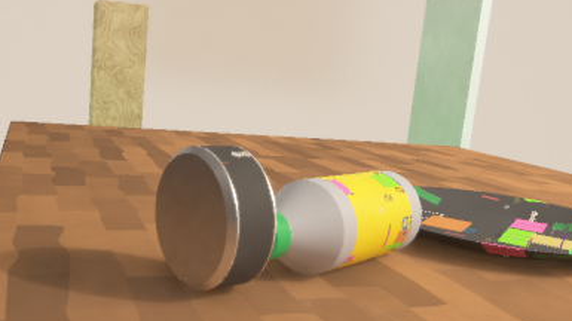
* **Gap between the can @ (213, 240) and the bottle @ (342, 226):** 0.4 cm
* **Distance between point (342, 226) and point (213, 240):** 9.1 cm
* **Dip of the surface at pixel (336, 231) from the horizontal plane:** 81 degrees
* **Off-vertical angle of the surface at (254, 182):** 41 degrees
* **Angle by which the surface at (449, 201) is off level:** 19 degrees
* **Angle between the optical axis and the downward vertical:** 82 degrees
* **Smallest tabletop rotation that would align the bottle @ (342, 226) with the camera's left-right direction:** 51 degrees
